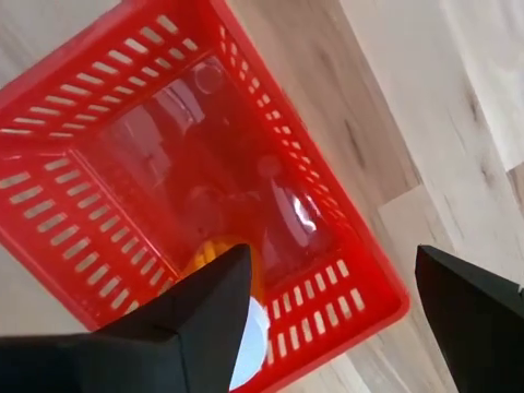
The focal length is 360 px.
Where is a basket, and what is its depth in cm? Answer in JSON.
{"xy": [138, 154], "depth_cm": 17.4}
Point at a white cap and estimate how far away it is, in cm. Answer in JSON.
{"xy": [253, 342], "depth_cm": 13.4}
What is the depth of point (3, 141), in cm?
12.9
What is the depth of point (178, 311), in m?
0.065
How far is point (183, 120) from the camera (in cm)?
17.2
